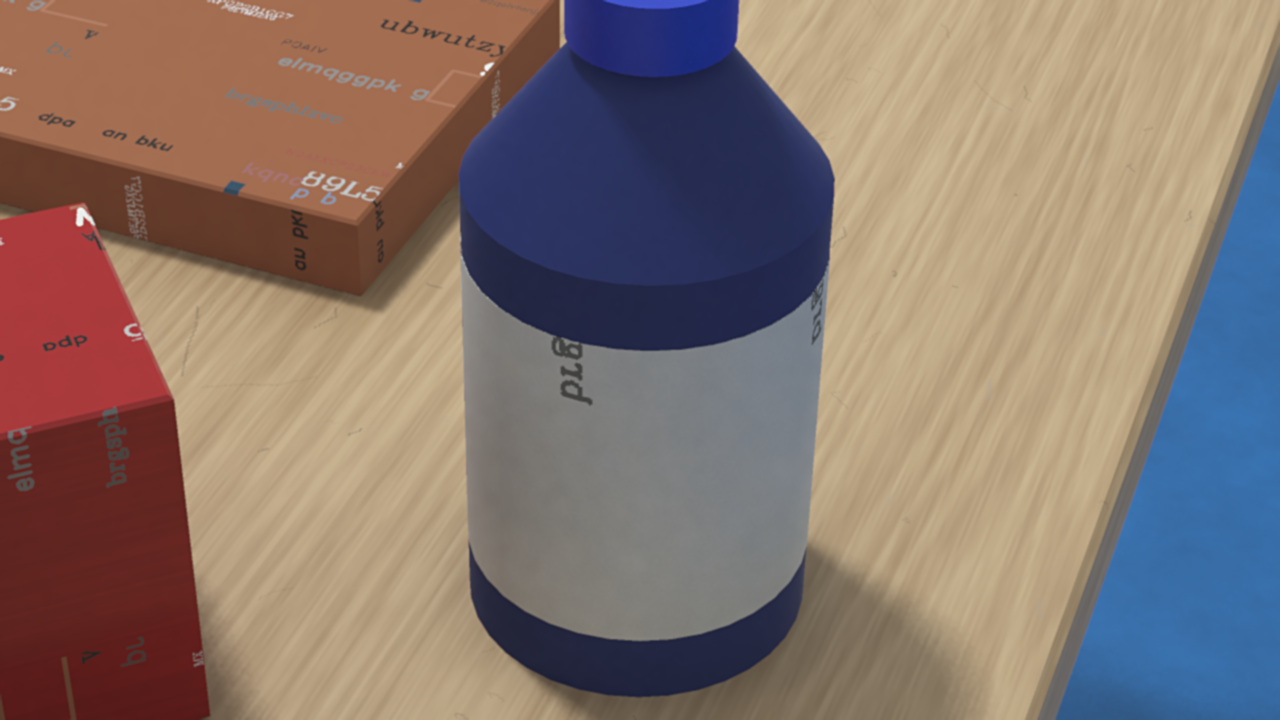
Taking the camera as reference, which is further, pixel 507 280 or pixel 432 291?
pixel 432 291

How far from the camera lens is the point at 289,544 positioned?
52.3 centimetres

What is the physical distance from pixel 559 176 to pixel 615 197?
1.1cm

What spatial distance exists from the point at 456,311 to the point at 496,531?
0.379 feet

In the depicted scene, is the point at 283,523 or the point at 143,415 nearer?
the point at 143,415

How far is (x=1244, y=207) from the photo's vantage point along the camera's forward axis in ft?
5.755

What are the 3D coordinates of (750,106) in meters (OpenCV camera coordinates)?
(0.019, -0.044, 0.440)

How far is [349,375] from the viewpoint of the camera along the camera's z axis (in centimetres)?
56.9

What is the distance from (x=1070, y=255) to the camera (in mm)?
612

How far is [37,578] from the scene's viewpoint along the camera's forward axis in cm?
44.7

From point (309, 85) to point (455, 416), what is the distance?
11.2 centimetres

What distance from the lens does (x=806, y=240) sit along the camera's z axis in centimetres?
44.3

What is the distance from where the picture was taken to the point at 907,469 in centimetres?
54.6

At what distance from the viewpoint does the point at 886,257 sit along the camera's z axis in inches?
23.99

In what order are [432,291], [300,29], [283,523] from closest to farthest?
[283,523] → [432,291] → [300,29]

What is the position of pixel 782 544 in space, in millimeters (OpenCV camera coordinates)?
(27, 35, 485)

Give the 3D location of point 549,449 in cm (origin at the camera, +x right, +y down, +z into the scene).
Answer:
(-1.6, 1.6, 45.8)

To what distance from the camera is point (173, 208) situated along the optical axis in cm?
59.8

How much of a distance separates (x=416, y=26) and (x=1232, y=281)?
3.698ft

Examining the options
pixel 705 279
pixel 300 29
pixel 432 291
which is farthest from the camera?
pixel 300 29

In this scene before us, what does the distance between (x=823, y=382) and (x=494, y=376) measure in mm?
129

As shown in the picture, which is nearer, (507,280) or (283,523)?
(507,280)
